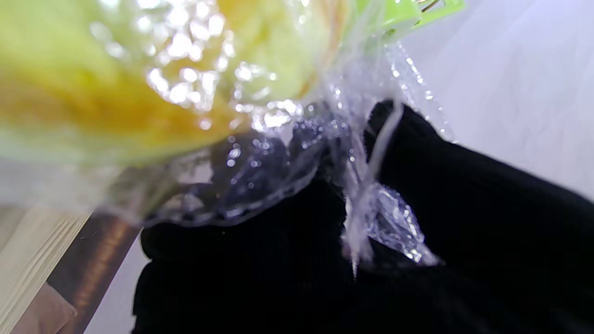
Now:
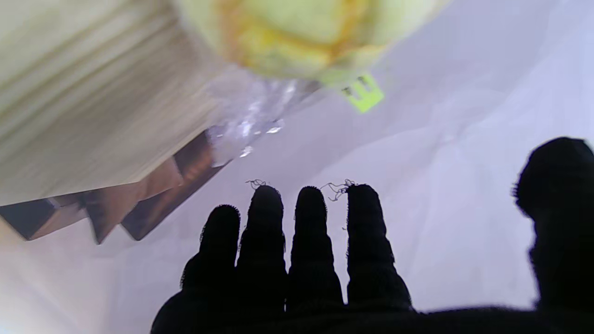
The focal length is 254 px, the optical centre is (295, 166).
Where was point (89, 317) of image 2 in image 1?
out of view
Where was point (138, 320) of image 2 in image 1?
out of view
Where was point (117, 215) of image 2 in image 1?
out of view
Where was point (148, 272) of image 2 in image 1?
out of view
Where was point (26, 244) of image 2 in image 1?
out of view
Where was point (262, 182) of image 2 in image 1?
hidden
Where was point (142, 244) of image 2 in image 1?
out of view
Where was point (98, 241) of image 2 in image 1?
out of view
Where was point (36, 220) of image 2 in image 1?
out of view
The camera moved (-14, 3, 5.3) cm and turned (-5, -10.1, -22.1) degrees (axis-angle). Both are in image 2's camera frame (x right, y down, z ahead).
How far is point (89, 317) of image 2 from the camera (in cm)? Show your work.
Same point in image 1: out of view, so can't triangulate
Depth by eye ~ 41.4 cm
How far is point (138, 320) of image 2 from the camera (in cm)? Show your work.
Same point in image 1: out of view, so can't triangulate
Depth by eye ~ 41.4 cm
